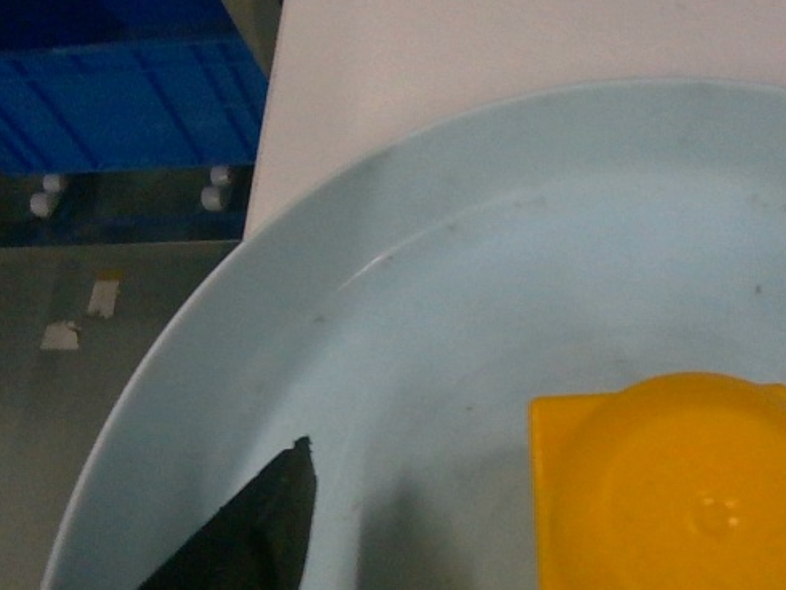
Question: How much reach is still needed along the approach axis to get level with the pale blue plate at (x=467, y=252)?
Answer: 4.1 cm.

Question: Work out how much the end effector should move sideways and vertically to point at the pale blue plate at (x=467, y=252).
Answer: 0.7 cm to the left, 2.0 cm up.

